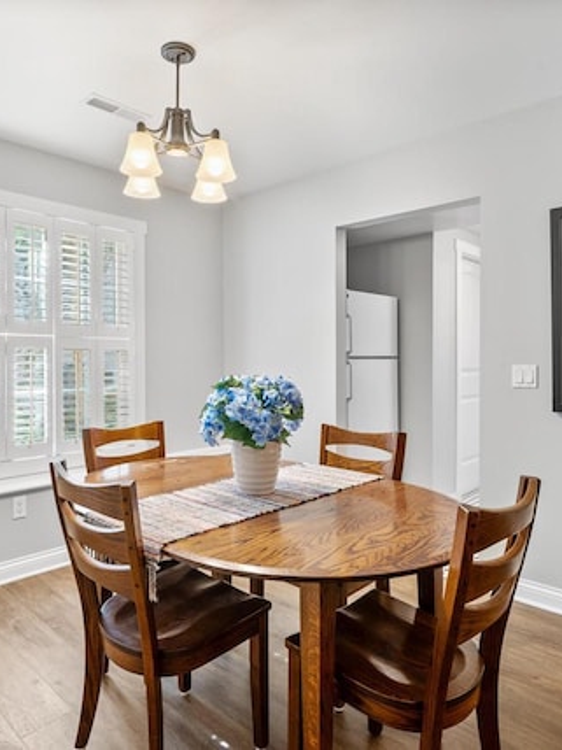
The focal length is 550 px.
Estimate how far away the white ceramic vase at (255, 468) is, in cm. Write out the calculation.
Edge pixels: (251, 446), (251, 495)
Actual span: about 16.8 cm
Apparent span = 495 - 446 = 49 px
Distance = focal length * actual span / apparent span = 550 * 16.8 / 49 = 188.6 cm
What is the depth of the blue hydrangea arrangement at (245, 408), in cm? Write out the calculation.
Edge pixels: (200, 411), (304, 411)
Actual span: about 34.0 cm
Apparent span = 304 - 200 = 104 px
Distance = focal length * actual span / apparent span = 550 * 34.0 / 104 = 179.8 cm
